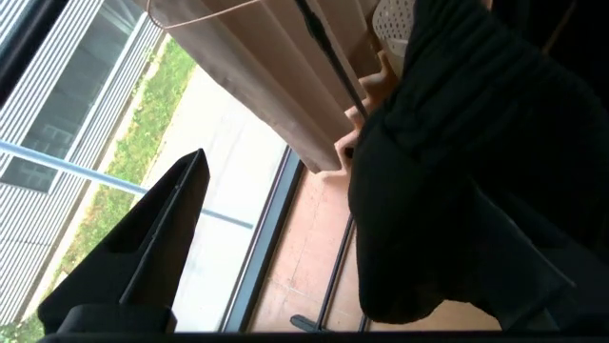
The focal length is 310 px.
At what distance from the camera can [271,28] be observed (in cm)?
50.7

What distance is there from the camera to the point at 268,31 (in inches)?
19.94

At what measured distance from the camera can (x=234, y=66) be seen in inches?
19.52

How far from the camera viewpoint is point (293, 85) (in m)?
0.583

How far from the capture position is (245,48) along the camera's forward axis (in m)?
0.487

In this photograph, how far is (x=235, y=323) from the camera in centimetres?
125.6

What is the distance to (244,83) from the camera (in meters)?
0.527

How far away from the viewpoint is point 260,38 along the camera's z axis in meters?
0.497
